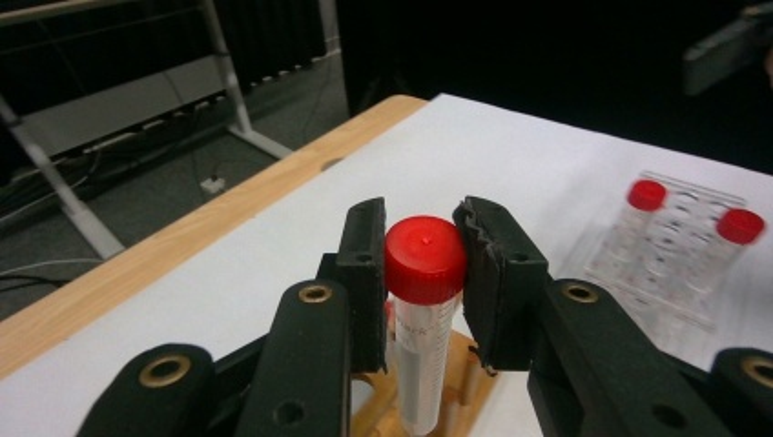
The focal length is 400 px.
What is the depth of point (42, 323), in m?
0.375
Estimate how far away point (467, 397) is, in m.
0.257
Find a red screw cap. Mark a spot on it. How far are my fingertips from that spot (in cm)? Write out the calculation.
Where the fingertips would meet: pixel (420, 245), depth ≈ 11.4 cm
Red screw cap: pixel (425, 257), depth ≈ 8.5 cm
Forward = object depth - fingertip depth = 8.5 - 11.4 = -2.9 cm
Right of the fingertips ≈ -0.1 cm
Down from the fingertips ≈ 0.1 cm
Distance = √(forward² + right² + down²) = √((-2.9)² + (-0.1)² + 0.1²) = 2.9 cm
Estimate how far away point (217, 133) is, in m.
1.922
